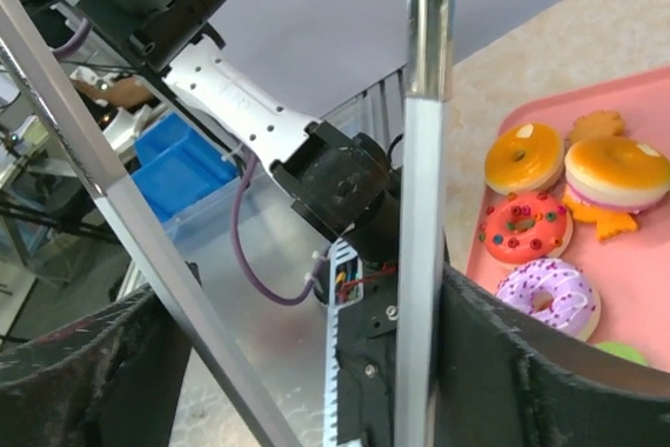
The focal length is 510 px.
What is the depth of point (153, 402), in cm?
11.2
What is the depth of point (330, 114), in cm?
77.8
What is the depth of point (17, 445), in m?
0.06
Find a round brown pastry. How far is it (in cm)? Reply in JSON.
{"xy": [603, 124], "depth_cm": 41.9}
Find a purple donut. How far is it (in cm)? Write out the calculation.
Pixel: (547, 291)
Edge pixels: (512, 271), (599, 314)
Span in the image = sqrt((599 - 512)^2 + (314 - 271)^2) = 97 px
Real span: about 6.2 cm
Distance = focal length * real span / span in the image = 510 * 6.2 / 97 = 32.6 cm
